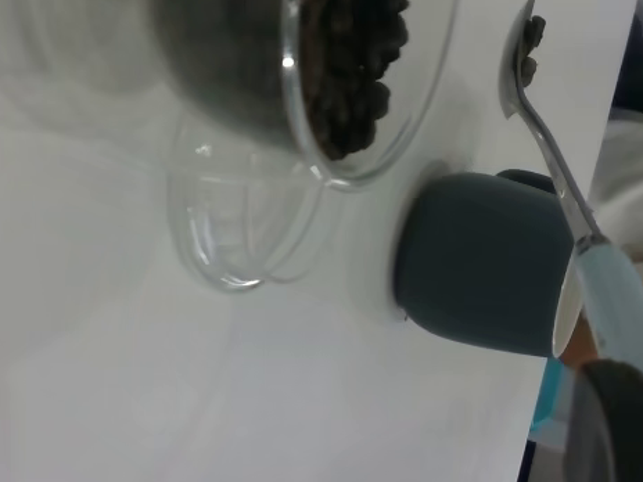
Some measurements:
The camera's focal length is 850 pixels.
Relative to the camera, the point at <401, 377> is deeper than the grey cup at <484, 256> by 9.6 centimetres.
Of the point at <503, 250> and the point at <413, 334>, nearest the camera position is the point at <503, 250>.
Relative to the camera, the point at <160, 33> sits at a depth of 19.2 centimetres.
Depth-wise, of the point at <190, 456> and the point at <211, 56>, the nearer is the point at <211, 56>.
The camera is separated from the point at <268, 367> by 36.7 centimetres.
